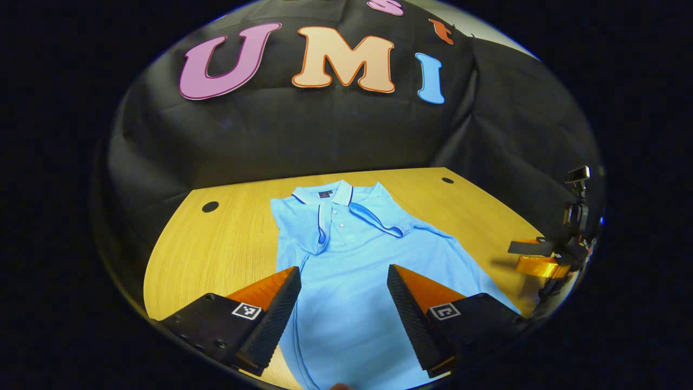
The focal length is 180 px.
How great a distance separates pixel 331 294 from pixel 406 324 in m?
0.15

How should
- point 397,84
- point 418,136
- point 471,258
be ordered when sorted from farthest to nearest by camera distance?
1. point 418,136
2. point 397,84
3. point 471,258

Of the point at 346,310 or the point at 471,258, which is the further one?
the point at 471,258

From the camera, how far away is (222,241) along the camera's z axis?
0.889ft

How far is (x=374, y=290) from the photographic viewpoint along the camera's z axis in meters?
0.21

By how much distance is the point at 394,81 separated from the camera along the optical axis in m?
0.43

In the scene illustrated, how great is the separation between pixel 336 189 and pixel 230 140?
361mm

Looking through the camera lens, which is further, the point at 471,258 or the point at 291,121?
the point at 291,121

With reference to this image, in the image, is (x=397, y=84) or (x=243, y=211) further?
(x=397, y=84)

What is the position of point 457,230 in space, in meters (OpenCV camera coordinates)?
(0.260, 0.083, 0.335)

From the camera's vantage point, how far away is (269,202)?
0.41 m

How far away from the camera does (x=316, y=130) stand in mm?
479

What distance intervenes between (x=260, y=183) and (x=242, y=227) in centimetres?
23.2

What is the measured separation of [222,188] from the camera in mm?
454

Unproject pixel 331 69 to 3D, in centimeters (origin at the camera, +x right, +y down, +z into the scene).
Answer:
(-4.0, -41.9, 36.0)

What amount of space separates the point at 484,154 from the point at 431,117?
1.386ft

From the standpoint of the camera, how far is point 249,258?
25.0 cm

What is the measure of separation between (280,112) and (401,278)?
502mm

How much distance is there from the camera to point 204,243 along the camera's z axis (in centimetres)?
25.6

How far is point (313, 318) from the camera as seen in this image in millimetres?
169

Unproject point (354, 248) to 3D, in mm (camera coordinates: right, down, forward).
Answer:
(16, 97, 287)

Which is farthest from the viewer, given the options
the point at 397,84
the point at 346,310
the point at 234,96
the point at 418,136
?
the point at 418,136

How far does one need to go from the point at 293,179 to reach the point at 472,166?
0.92 m
